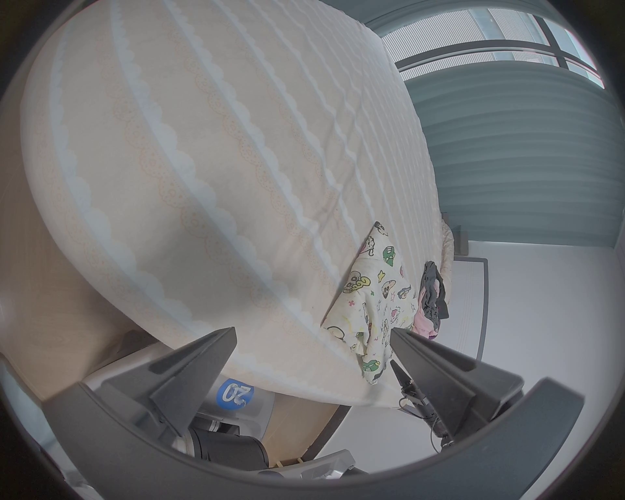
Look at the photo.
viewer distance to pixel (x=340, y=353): 25.4 centimetres
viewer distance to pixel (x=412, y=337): 7.4 centimetres
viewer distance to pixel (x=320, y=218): 20.7 centimetres
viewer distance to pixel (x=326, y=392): 24.6 centimetres
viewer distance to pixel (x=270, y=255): 16.1 centimetres
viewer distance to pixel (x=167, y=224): 9.9 centimetres
